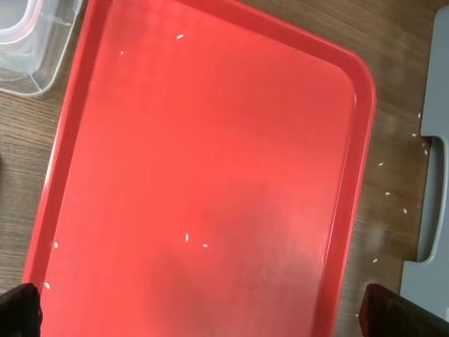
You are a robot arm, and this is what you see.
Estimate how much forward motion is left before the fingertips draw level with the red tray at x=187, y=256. ~6.9 inches
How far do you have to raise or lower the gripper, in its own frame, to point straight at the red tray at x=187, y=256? Down by 4.8 inches
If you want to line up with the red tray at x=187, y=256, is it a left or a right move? Left
